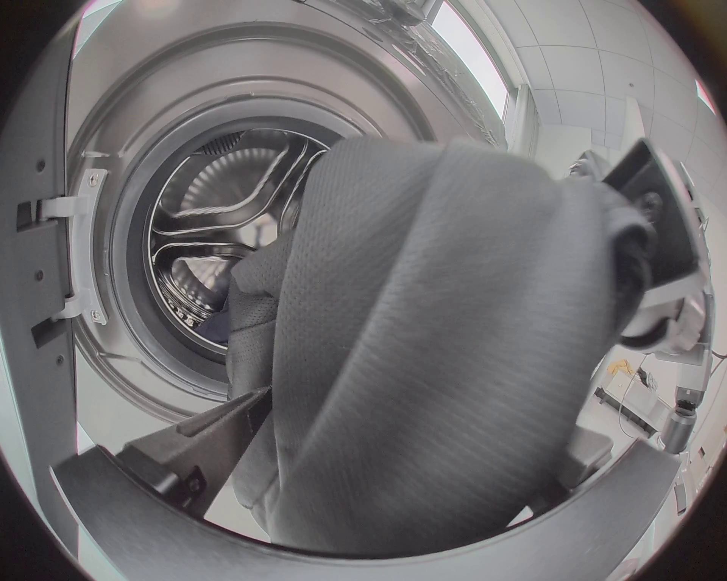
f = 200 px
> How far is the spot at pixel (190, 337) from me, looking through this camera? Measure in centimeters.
about 19.0 cm
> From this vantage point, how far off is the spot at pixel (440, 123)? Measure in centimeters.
about 18.0 cm
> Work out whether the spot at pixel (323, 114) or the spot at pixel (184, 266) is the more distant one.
the spot at pixel (184, 266)
